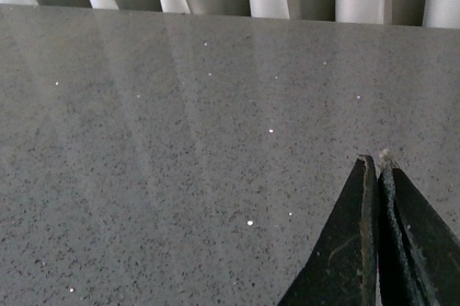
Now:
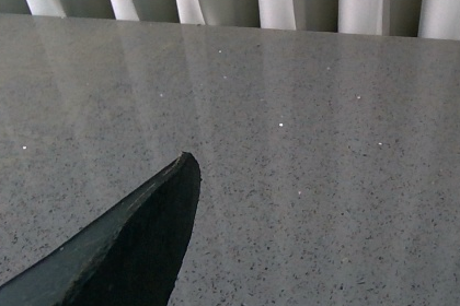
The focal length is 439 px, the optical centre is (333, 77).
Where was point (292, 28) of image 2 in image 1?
[286, 17]
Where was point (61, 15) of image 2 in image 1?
[33, 4]
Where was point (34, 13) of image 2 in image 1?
[1, 2]
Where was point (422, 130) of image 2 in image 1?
[429, 136]
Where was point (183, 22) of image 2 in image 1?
[166, 10]
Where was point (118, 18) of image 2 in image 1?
[95, 6]
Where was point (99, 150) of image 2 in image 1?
[64, 162]
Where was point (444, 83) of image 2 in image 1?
[452, 80]
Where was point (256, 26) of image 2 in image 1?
[246, 15]
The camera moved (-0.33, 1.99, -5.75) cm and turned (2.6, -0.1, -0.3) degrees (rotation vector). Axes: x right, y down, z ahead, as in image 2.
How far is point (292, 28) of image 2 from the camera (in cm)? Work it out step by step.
In image 1: (286, 17)
Lens distortion: small
With the camera's turn undone = (286, 17) rotated by (-2.6, 0.1, 0.3) degrees = (287, 37)
Disparity in y = 37 - 28 = 9 px, too small to triangulate
Depth by eye ≈ 71.4 cm
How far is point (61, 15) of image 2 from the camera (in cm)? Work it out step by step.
In image 1: (33, 4)
Lens distortion: small
With the camera's turn undone = (33, 4) rotated by (-2.6, 0.1, 0.3) degrees = (36, 23)
Disparity in x = 36 - 61 = -25 px
Pixels from centre = 36 - 333 = -297 px
Depth = (focal length * move right - pixels from centre * move ahead) / disparity = (439 * (-0.33) - (-297) * (-5.75)) / (-25) = (-144.87 - 1707.75) / (-25) = -1852.62 / (-25) = 74.1 cm
